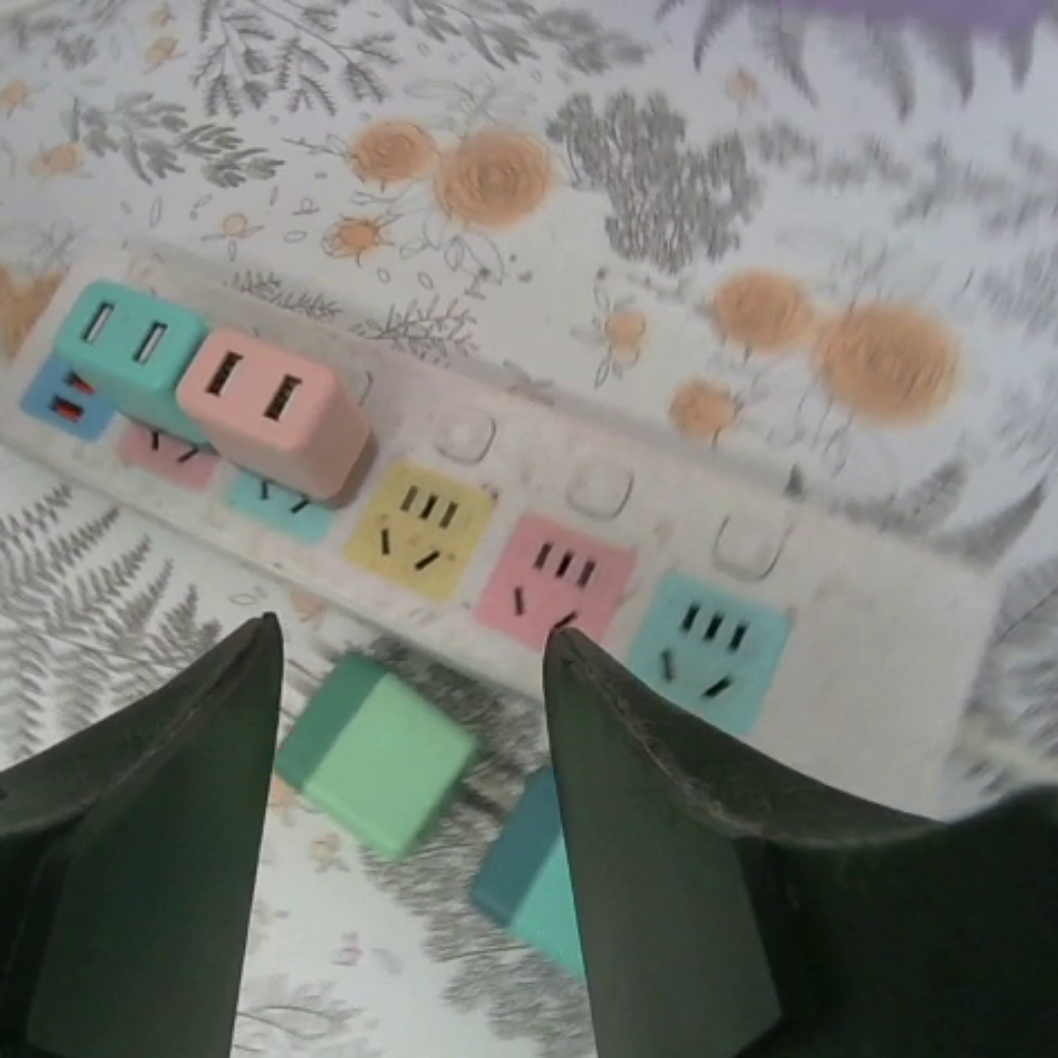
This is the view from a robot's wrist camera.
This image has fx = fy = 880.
<question>Would the blue USB port sit on the left once the photo is rotated through 180 degrees?</question>
<answer>No</answer>
<question>If a text caption were centered exactly between the yellow socket and the seated teal plug at (128, 335), on which side of the caption would the yellow socket be: left or right?</question>
<answer>Right</answer>
<question>If you index the photo as a matrix with rows counted from the top, does the loose teal plug at (525, 876) sit in an earlier row than the blue USB port?</question>
<answer>No</answer>
<question>Which way would a fan aimed from the white power strip at the pink plug at (273, 402) push the air, right or left as seen by the camera?</question>
<answer>Left</answer>
<question>Which way, left or right in the camera view, would the white power strip need to slide to close the horizontal gap with the blue USB port?</question>
<answer>Left</answer>
<question>If I'm looking into the lens and want the loose teal plug at (525, 876) moved next to the pink plug at (273, 402), do I move it to my left or right?</question>
<answer>Right</answer>
